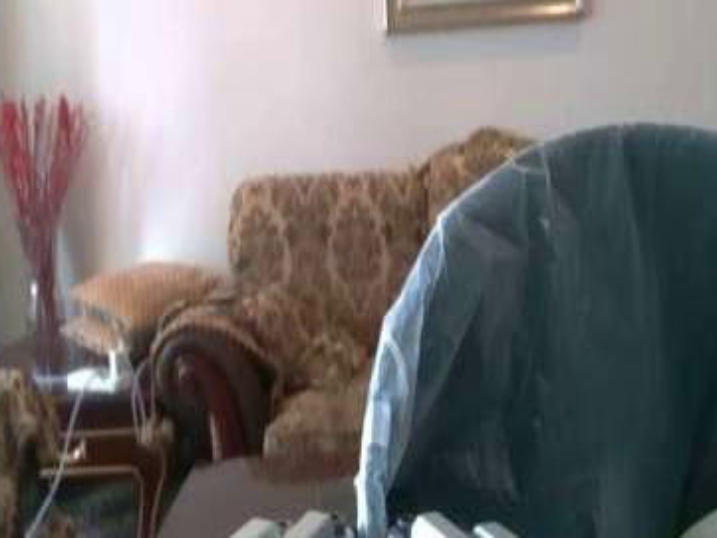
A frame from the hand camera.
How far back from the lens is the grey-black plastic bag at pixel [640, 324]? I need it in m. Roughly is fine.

The photo places the grey-black plastic bag at pixel [640, 324] at a depth of 0.2 m.

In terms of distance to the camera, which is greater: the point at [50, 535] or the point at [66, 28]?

Of the point at [50, 535] and the point at [66, 28], the more remote from the camera is the point at [66, 28].

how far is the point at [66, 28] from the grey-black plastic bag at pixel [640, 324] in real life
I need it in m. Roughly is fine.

The 3D distance between the grey-black plastic bag at pixel [640, 324] and the point at [66, 28] comes to 2.9 m.

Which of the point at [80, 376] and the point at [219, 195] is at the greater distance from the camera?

From the camera's viewpoint, the farther of the point at [80, 376] and the point at [219, 195] is the point at [219, 195].

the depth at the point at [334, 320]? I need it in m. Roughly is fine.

From the viewpoint of this photo, the point at [334, 320] is 2.4 m away.

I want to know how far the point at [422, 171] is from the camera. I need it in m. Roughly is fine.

In this image, the depth of the point at [422, 171] is roughly 2.5 m.

